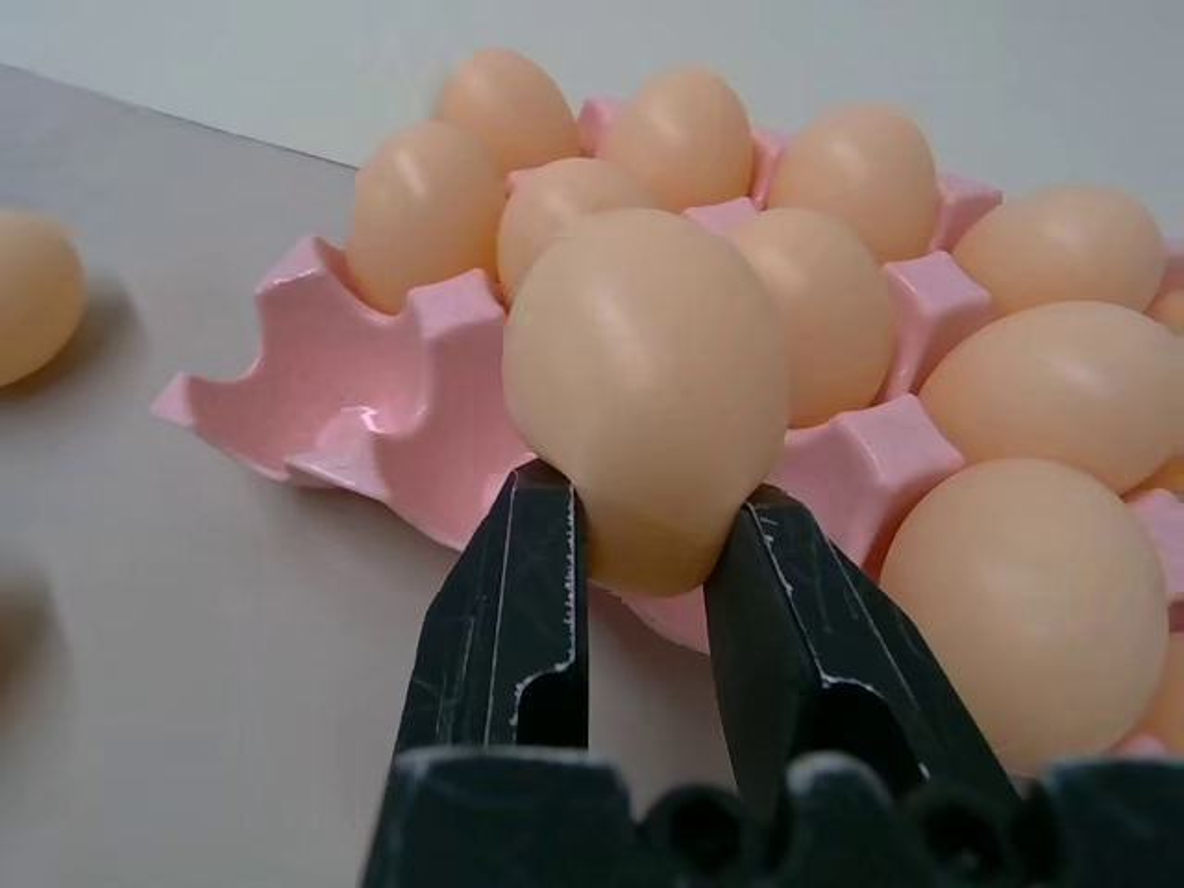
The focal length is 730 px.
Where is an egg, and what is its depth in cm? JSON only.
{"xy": [648, 380], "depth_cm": 8.2}
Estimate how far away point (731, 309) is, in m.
0.09
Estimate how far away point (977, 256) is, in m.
0.17
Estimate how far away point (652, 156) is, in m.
0.18
